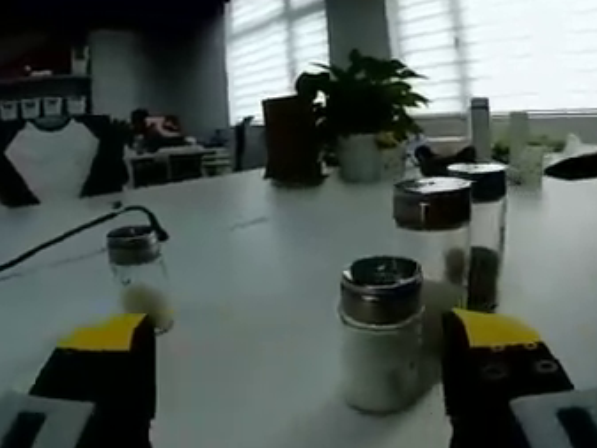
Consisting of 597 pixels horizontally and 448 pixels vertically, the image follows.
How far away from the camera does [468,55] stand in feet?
7.22

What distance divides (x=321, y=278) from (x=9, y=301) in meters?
0.36

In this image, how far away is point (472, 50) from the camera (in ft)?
7.12

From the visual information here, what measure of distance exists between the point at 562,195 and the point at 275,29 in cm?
365.6

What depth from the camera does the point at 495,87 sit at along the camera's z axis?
7.003ft

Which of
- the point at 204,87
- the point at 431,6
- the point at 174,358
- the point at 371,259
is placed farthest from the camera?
the point at 204,87

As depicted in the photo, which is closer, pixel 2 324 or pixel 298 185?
pixel 2 324

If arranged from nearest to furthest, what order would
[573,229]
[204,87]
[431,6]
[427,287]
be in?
[427,287] < [573,229] < [431,6] < [204,87]

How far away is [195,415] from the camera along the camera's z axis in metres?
0.20

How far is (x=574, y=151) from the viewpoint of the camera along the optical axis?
39.11 inches

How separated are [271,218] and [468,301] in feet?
1.45

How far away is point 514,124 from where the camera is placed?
3.276 feet

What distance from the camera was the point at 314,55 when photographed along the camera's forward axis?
10.772 feet

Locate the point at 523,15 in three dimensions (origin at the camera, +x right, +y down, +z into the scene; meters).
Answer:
(1.466, -1.267, 1.805)

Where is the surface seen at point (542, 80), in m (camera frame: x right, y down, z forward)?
(1.552, -0.830, 1.865)

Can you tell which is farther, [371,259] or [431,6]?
[431,6]

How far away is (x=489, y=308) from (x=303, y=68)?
351.9 centimetres

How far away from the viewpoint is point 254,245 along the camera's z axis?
1.758 feet

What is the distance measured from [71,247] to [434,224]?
548 millimetres

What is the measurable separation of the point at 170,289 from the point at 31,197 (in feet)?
2.69

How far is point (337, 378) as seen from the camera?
23.8cm

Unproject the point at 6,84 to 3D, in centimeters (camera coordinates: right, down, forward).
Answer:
(-376.2, -155.9, 345.1)

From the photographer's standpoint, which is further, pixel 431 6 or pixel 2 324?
pixel 431 6
